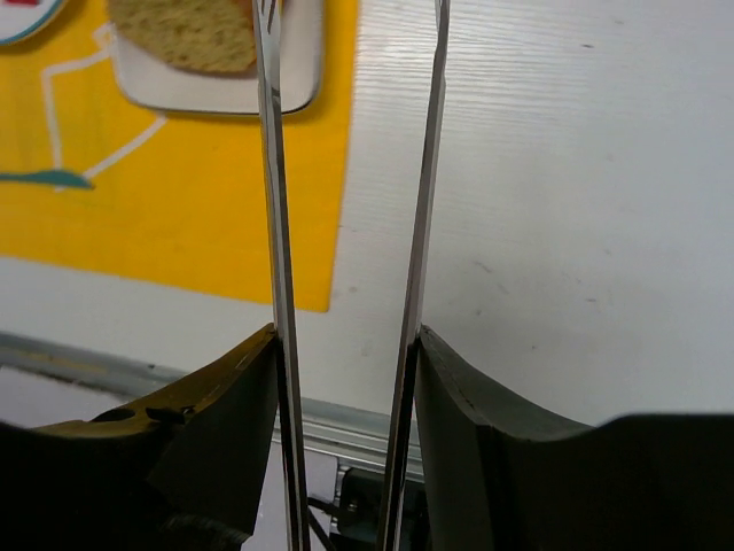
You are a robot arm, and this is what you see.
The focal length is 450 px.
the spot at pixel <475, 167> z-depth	32.2 cm
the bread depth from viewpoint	29.0 cm
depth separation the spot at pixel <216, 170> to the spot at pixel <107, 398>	8.4 cm
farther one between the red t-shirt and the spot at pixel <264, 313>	not in the image
